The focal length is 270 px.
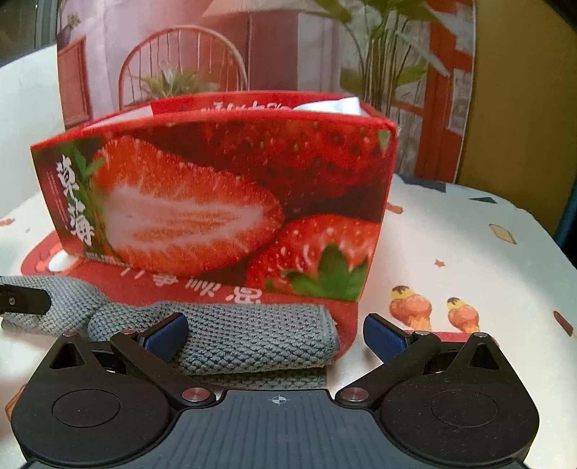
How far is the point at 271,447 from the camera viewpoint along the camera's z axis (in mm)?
41

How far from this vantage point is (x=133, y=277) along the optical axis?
0.701 ft

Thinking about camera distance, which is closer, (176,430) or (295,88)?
(176,430)

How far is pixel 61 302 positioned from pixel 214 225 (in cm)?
12.9

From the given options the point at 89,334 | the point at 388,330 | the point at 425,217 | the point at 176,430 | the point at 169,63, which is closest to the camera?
the point at 176,430

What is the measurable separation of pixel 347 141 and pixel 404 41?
1.660 feet

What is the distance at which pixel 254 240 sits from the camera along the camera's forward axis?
0.570 ft

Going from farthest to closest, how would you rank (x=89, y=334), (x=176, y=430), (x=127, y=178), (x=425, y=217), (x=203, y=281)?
(x=425, y=217), (x=203, y=281), (x=127, y=178), (x=89, y=334), (x=176, y=430)

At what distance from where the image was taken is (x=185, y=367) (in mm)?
118

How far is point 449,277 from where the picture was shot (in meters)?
0.210

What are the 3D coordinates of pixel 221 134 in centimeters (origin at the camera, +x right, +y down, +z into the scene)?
(-3.0, -6.4, 13.4)

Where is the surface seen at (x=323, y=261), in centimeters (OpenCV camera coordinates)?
(3.0, 0.6, 17.4)

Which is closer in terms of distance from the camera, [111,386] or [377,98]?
[111,386]

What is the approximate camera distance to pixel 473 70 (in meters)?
0.357

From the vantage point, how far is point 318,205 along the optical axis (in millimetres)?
150

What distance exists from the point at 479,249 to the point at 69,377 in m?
0.351

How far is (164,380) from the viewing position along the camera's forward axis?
61 millimetres

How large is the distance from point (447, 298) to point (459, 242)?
0.108 m

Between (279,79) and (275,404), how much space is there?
0.613 m

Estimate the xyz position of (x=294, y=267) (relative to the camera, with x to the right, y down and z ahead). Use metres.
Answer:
(0.012, 0.011, 0.181)

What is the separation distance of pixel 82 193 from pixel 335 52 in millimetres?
535

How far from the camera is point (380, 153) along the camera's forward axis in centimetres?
12.5

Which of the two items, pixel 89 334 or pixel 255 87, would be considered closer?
pixel 89 334
